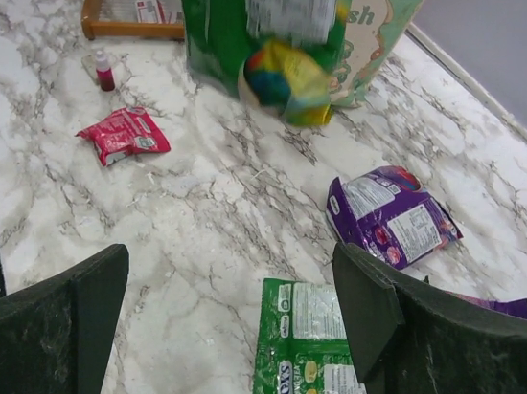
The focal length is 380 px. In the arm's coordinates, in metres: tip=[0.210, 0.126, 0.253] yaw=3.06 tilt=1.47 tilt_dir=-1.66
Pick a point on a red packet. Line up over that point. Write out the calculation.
Red packet: at (127, 132)
Where the gripper would land: (215, 368)
Error right in the image ≈ -0.119 m
Error up in the image ≈ 0.272 m
Image right, in the arm's axes = (cos(yaw), sin(yaw)) = (cos(3.06), sin(3.06)) = (-0.997, 0.082)
Image up, in the arm's axes = (-sin(yaw), cos(yaw)) = (-0.082, -0.997)
Move = error right × image right + error up × image up = -0.119 × (-0.997, 0.082) + 0.272 × (-0.082, -0.997) = (0.096, -0.281) m
New position = tip + move = (0.210, 0.126) + (0.096, -0.281) = (0.306, -0.155) m
Distance to move = √(0.096² + (-0.281)²) = 0.297 m
Lined up before the move (within 0.02 m)? 0.297 ≥ 0.02, so no
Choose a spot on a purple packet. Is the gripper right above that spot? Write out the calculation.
Purple packet: at (383, 211)
Where the gripper would land: (215, 368)
Error right in the image ≈ 0.176 m
Error up in the image ≈ 0.151 m
Image right, in the arm's axes = (cos(yaw), sin(yaw)) = (cos(3.06), sin(3.06)) = (-0.997, 0.082)
Image up, in the arm's axes = (-sin(yaw), cos(yaw)) = (-0.082, -0.997)
Move = error right × image right + error up × image up = 0.176 × (-0.997, 0.082) + 0.151 × (-0.082, -0.997) = (-0.188, -0.136) m
New position = tip + move = (0.210, 0.126) + (-0.188, -0.136) = (0.022, -0.010) m
Distance to move = √((-0.188)² + (-0.136)²) = 0.232 m
Lined up (within 0.02 m)? 0.232 ≥ 0.02, so no
